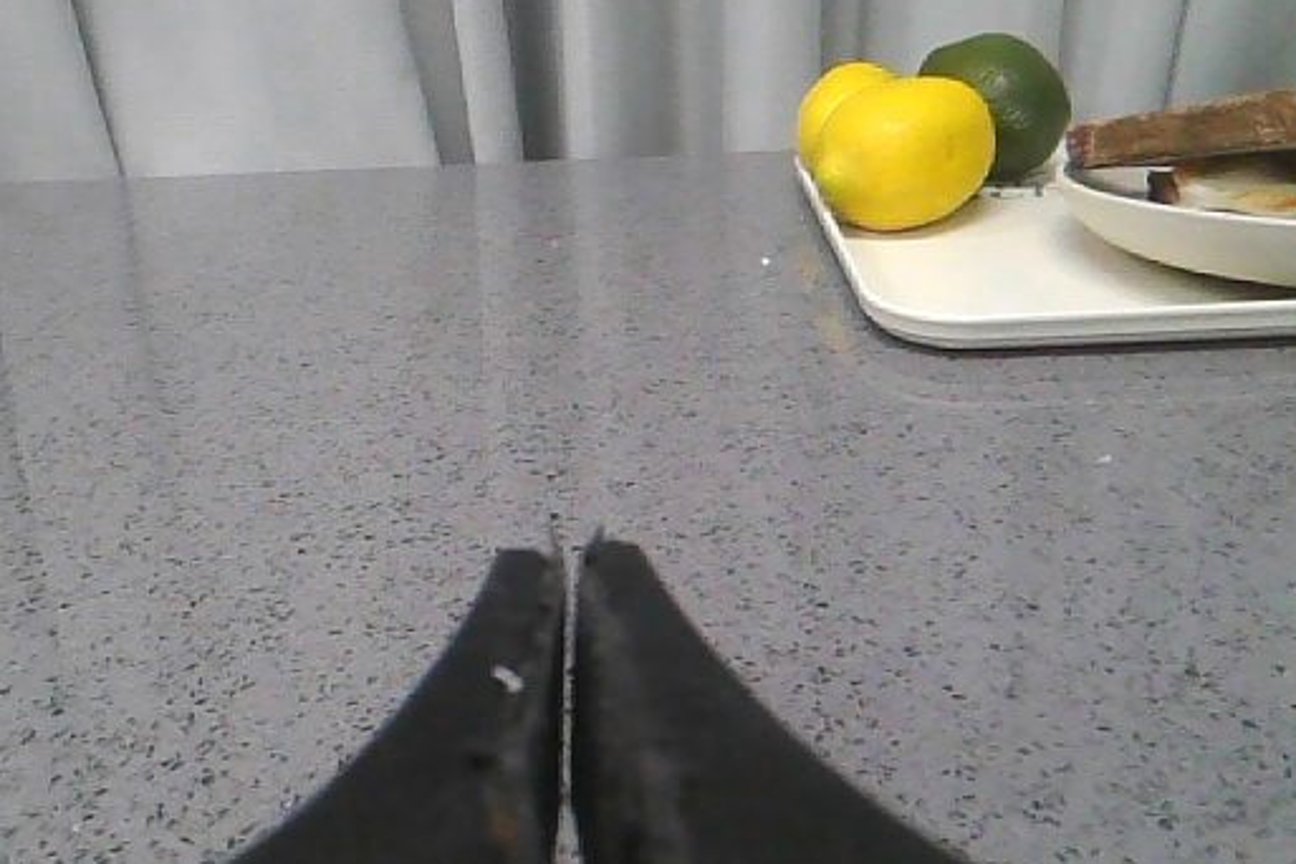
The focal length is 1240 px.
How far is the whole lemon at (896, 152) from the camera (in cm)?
51.8
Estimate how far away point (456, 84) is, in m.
0.725
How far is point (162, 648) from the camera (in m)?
0.284
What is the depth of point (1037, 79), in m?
0.563
